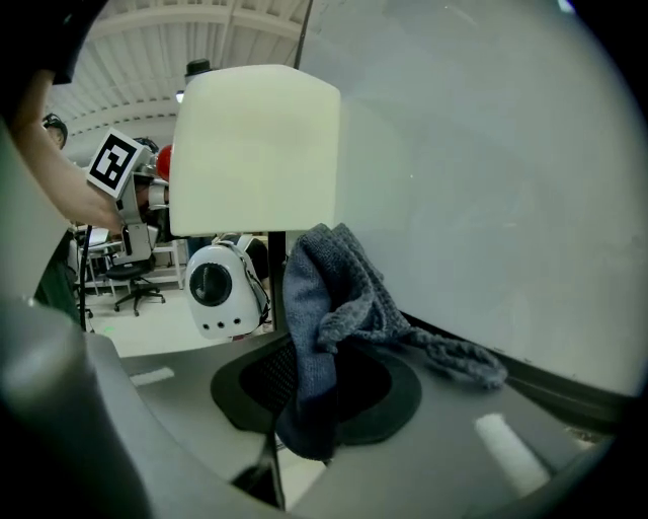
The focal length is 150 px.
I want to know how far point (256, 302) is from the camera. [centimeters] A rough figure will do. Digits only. 62
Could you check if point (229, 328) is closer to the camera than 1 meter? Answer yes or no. yes
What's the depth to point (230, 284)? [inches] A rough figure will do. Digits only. 21
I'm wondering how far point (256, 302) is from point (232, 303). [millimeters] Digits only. 109
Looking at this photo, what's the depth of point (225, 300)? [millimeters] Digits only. 527
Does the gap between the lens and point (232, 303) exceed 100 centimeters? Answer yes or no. no
